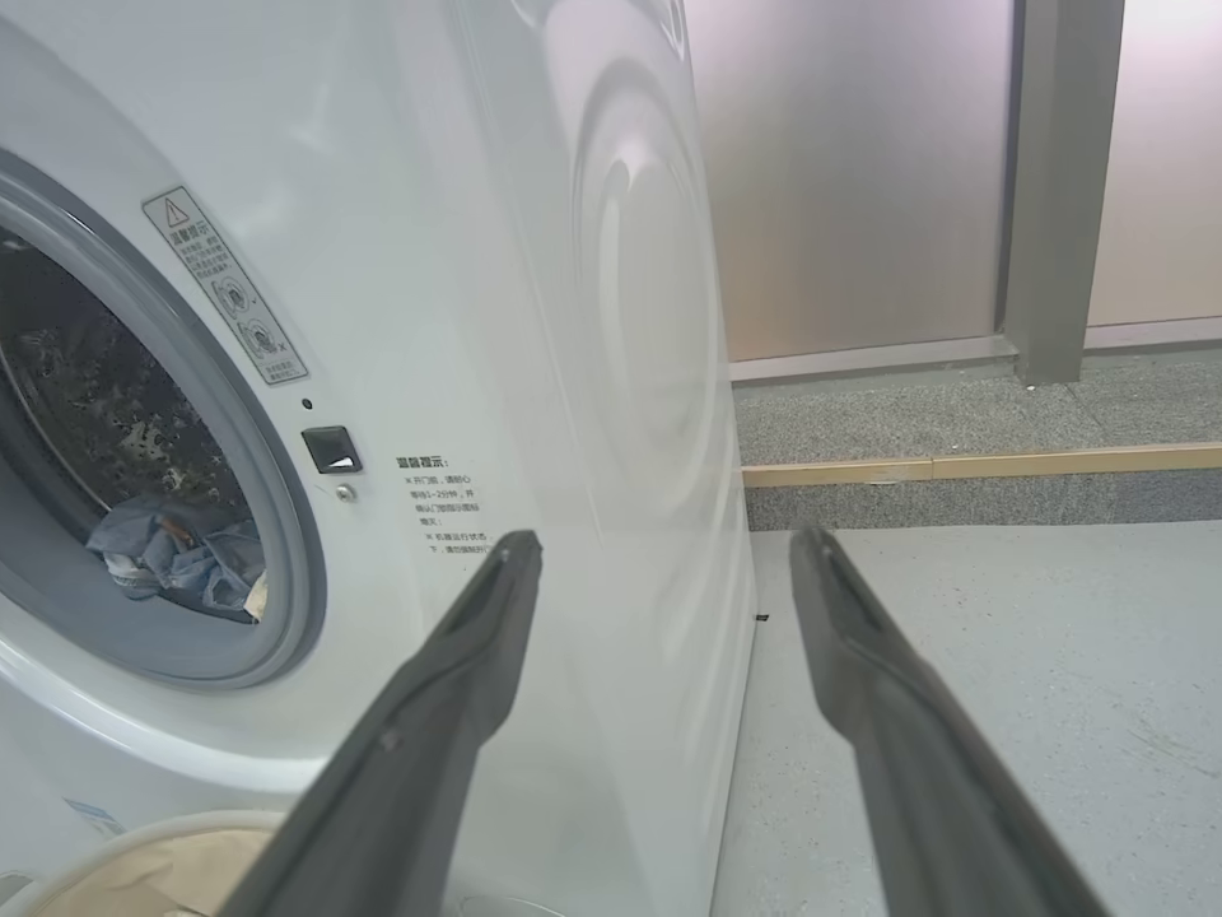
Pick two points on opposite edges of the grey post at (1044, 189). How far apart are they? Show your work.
Real size ≈ 13.4 cm
Endpoints: (1007, 187), (1102, 194)
Size in pixels = √((1102 − 1007)² + (194 − 187)²) = 95 px
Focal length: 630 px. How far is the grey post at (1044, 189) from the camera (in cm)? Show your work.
Depth = focal length × real size ÷ size in pixels = 630 × 13.4 ÷ 95 = 88.9 cm
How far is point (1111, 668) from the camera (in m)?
0.66
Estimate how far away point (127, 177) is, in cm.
23.4
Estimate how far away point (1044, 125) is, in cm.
88.4
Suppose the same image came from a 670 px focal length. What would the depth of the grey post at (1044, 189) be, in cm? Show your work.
Depth = focal length × real size ÷ size in pixels = 670 × 13.4 ÷ 95 = 94.5 cm
